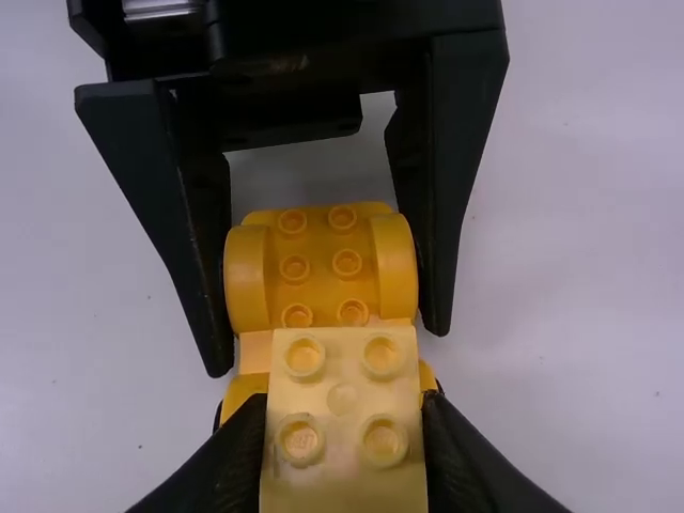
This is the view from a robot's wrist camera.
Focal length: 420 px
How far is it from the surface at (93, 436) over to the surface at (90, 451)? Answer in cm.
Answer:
0.4 centimeters.
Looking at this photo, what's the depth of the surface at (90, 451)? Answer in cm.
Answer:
12.8 centimeters.
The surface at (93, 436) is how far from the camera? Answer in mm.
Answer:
130 millimeters.
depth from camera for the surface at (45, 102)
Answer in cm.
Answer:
18.8 centimeters.
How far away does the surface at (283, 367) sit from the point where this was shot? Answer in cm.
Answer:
8.9 centimeters.
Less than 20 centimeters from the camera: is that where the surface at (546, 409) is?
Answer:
Yes.
